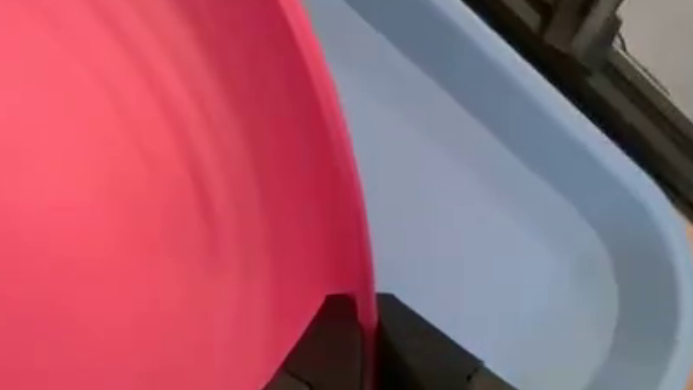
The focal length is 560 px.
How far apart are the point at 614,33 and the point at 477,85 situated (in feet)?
0.17

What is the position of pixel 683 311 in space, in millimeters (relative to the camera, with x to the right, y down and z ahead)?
(127, 44, 221)

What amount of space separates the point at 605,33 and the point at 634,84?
2.3 centimetres

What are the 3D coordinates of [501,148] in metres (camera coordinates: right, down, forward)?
(0.062, -0.019, 0.236)

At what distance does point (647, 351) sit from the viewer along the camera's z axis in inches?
8.84

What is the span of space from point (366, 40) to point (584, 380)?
165 mm

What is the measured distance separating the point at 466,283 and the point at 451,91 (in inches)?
3.02

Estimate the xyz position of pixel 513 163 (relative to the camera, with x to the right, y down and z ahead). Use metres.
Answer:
(0.068, -0.012, 0.237)

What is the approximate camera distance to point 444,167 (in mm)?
230

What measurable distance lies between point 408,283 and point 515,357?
2.18 inches

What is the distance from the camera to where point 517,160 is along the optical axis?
0.24 metres

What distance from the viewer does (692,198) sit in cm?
24.0

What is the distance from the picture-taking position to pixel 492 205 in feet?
0.77

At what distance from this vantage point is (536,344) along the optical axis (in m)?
0.23

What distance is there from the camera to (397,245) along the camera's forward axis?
222 mm

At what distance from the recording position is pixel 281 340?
0.408 feet

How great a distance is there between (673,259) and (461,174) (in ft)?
0.28

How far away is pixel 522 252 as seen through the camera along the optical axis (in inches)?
9.29
